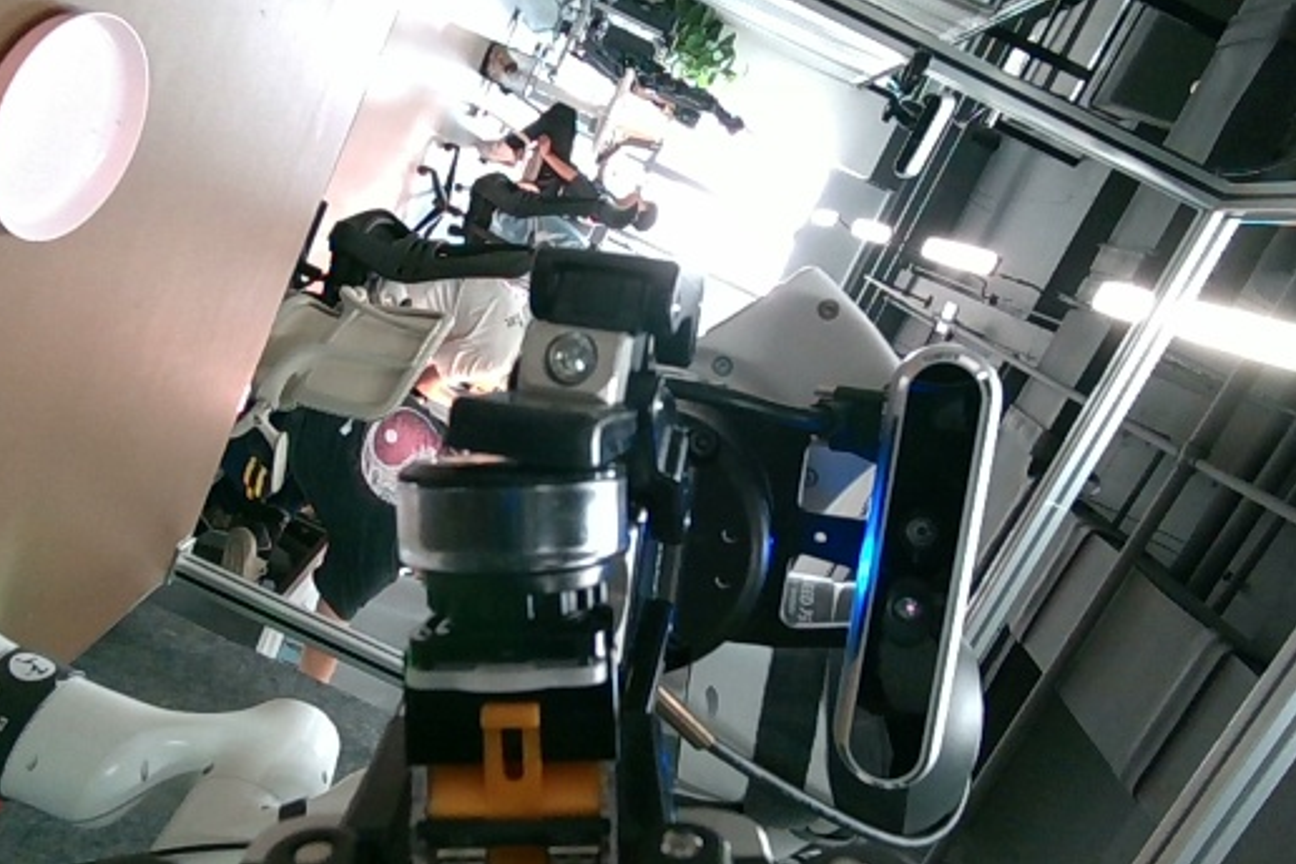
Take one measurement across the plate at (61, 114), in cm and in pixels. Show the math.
Physical size: about 18.4 cm
Edges: (6, 228), (111, 17)
Size in pixels = sqrt((111 - 6)^2 + (228 - 17)^2) = 236 px
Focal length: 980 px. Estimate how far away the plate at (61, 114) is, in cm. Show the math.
Depth = focal length * physical size / size in pixels = 980 * 18.4 / 236 = 76.4 cm
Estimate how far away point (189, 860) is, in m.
0.76
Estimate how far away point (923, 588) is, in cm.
22.1
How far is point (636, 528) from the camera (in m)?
0.19
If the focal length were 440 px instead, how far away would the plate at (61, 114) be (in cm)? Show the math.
Depth = focal length * physical size / size in pixels = 440 * 18.4 / 236 = 34.3 cm
